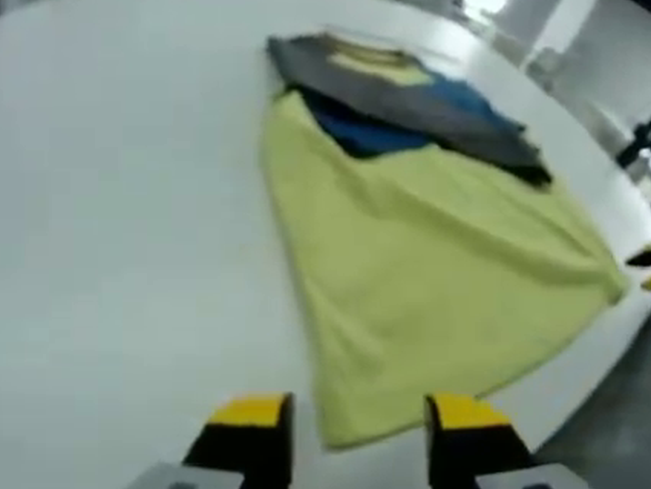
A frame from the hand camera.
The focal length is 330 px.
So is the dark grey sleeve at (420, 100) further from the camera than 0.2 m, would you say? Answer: yes
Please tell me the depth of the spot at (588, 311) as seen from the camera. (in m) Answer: 0.203 m
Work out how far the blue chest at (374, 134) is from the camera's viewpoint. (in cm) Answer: 25.1 cm
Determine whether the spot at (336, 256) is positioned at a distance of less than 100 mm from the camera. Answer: no
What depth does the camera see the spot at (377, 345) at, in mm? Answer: 145 mm
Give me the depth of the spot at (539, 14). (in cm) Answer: 269.3 cm
